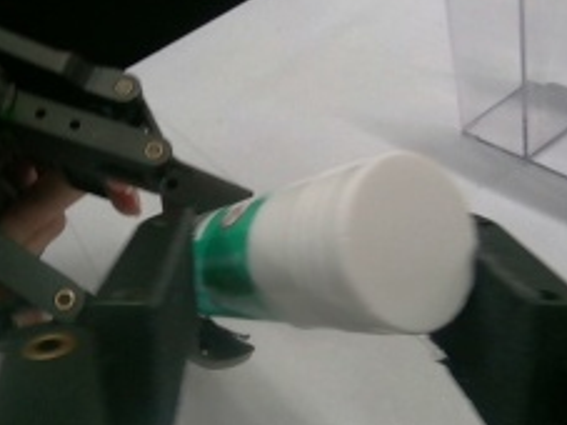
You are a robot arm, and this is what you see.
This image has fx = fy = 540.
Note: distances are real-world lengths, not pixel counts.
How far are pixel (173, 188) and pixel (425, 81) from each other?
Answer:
Around 223 mm.
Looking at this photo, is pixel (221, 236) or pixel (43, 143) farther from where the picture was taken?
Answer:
Pixel (43, 143).
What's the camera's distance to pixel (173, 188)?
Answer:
Around 160 mm.
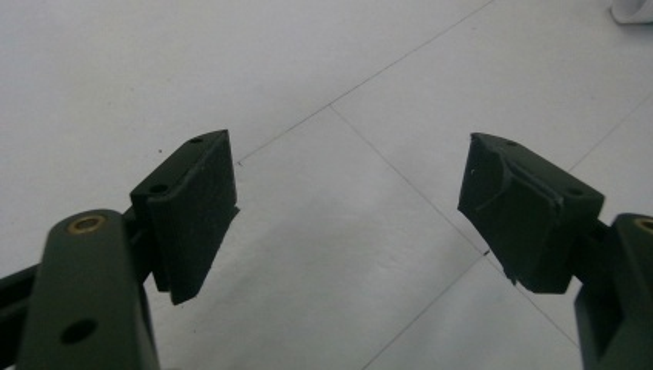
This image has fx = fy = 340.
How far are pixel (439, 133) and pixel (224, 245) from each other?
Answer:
Around 104 mm.
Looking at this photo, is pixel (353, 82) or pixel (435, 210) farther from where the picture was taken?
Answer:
Pixel (353, 82).
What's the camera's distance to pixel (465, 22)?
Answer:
Around 184 mm.
